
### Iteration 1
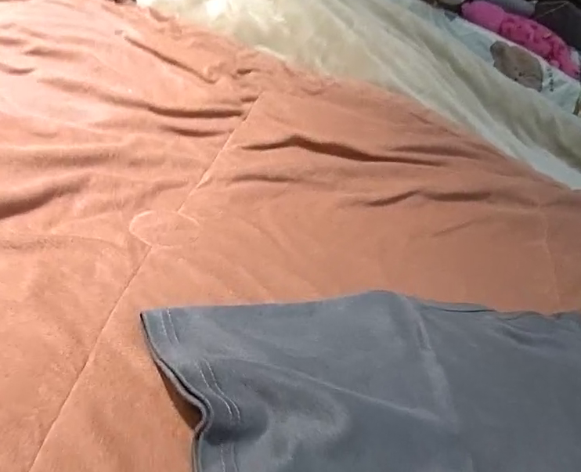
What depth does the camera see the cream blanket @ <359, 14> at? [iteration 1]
88.4 centimetres
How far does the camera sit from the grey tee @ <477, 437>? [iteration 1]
27.0 centimetres

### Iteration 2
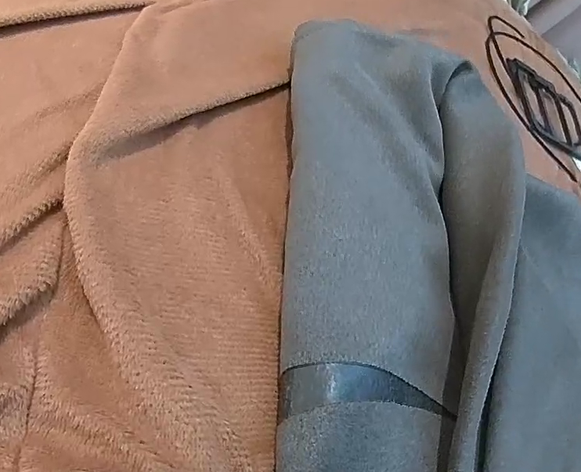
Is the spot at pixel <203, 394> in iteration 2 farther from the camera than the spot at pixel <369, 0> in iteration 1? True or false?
False
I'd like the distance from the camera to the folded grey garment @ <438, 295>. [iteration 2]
16.3 centimetres
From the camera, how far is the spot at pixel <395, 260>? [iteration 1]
42.3 centimetres
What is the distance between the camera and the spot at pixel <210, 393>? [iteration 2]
11.9 centimetres
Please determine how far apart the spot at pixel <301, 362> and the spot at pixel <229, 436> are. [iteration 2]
2.8 centimetres
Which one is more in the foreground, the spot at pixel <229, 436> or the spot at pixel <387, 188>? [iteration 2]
The spot at pixel <229, 436>
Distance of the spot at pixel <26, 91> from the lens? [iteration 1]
41.7 centimetres
